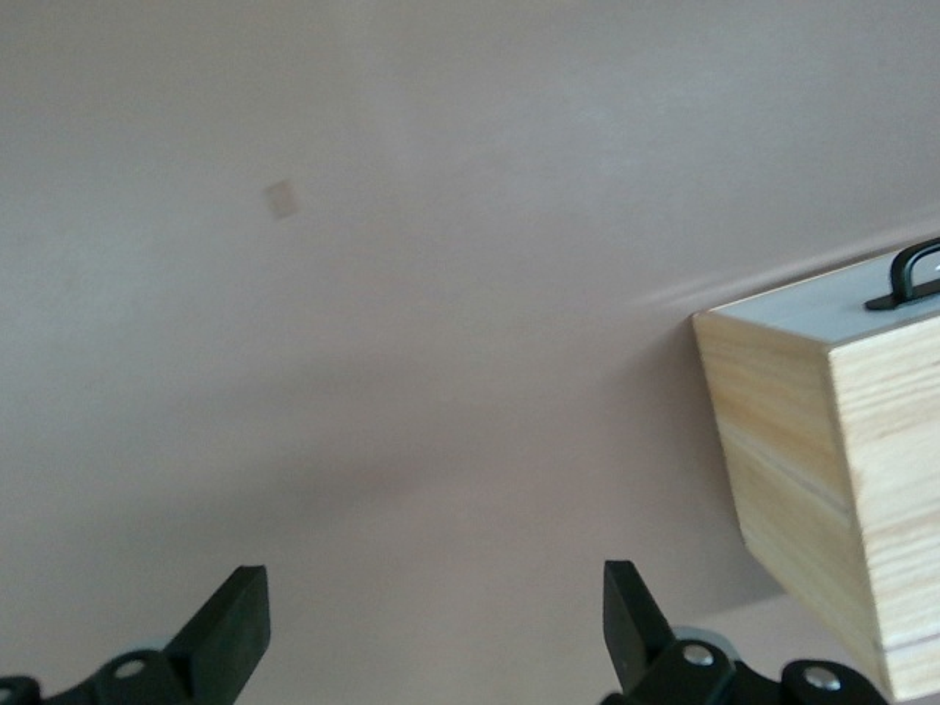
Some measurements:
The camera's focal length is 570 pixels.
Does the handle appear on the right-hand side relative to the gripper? yep
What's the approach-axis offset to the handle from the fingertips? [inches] 9
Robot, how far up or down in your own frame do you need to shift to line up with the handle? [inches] up: 3
